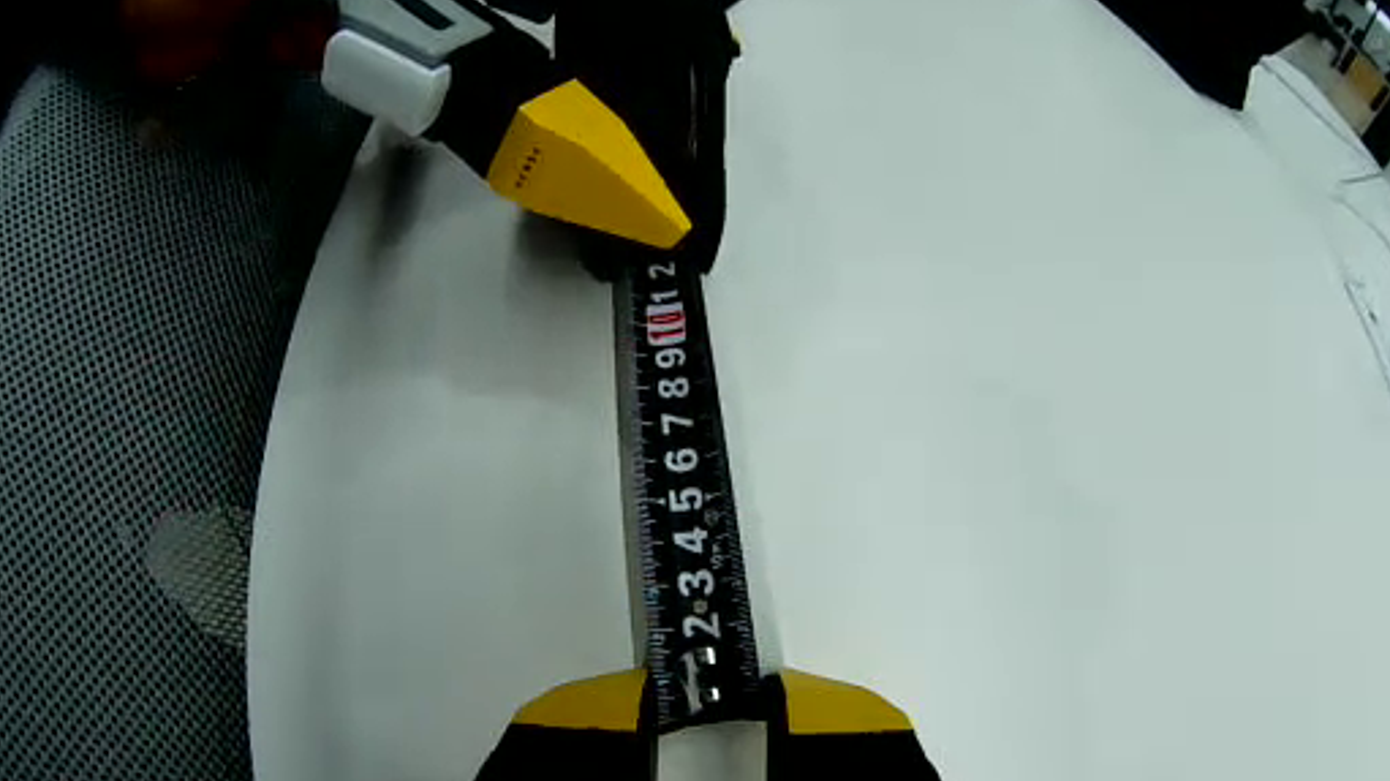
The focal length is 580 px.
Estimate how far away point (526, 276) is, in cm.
17.9
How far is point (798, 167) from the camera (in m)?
0.201
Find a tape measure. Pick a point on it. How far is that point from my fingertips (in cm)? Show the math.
Where the fingertips would meet: at (730, 649), depth ≈ 12.5 cm
Tape measure: at (681, 504), depth ≈ 12.0 cm
Forward = object depth - fingertip depth = 12.0 - 12.5 = -0.5 cm
Right of the fingertips ≈ -1.1 cm
Down from the fingertips ≈ -3.7 cm
Straight-line distance = √(forward² + right² + down²) = √((-0.5)² + (-1.1)² + (-3.7)²) = 3.9 cm
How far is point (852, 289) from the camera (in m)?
0.176
